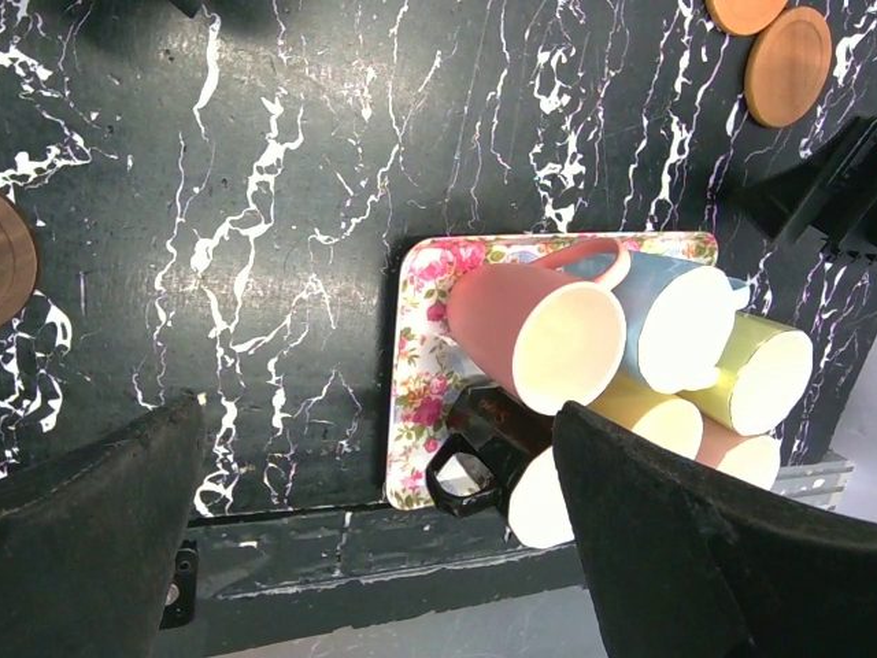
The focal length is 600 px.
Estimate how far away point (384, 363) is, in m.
0.427
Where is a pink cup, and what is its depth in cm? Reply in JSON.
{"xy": [536, 318], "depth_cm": 33.1}
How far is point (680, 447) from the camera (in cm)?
42.1
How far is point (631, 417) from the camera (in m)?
0.401
